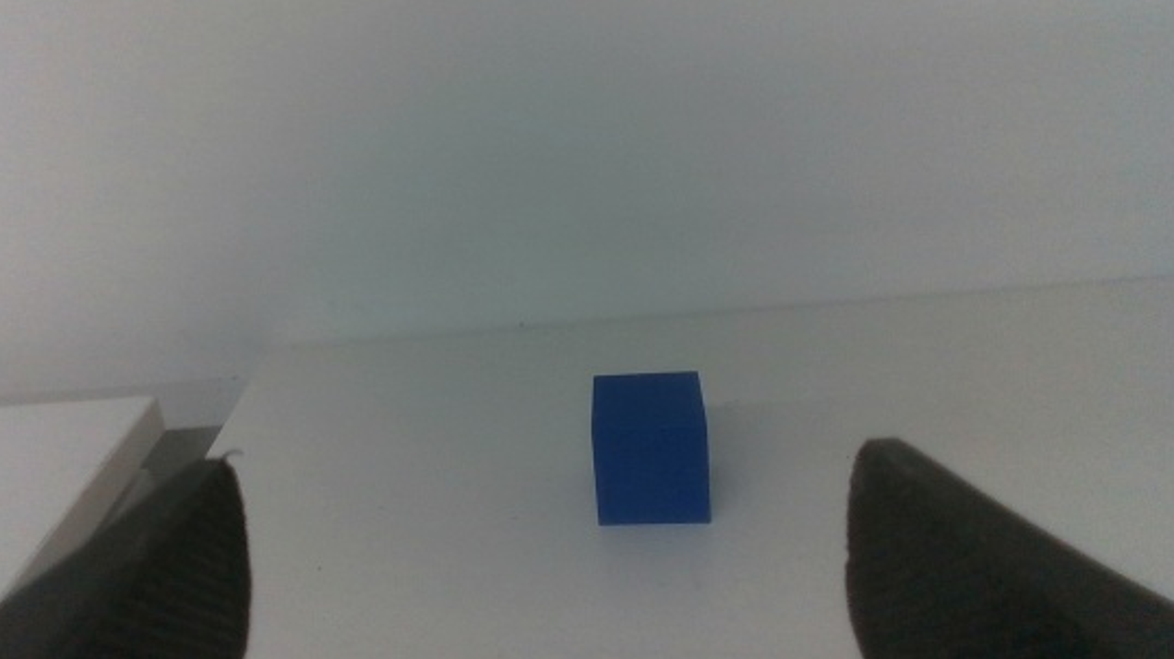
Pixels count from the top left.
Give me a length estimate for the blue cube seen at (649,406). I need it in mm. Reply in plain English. Lengthwise, the blue cube seen at (649,406) comes in at around 68 millimeters.
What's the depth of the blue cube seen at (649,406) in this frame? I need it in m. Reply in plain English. The distance between the lens and the blue cube seen at (649,406) is 0.444 meters.
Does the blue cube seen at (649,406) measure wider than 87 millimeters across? no
